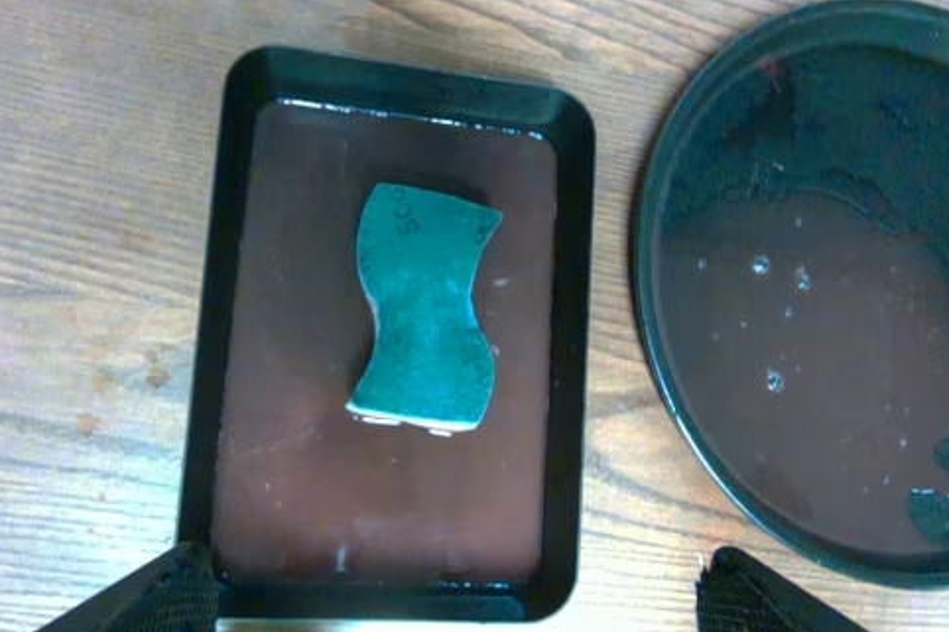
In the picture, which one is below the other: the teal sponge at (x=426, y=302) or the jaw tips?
The jaw tips appear below the teal sponge at (x=426, y=302) in the picture.
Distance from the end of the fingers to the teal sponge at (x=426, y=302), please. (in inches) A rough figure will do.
My estimate: 9in.
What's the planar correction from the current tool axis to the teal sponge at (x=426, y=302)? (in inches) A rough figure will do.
You'd move 1in to the left and 2in down.
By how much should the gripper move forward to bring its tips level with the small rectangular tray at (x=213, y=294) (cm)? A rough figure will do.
22cm along the approach axis.
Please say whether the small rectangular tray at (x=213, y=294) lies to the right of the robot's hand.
nope
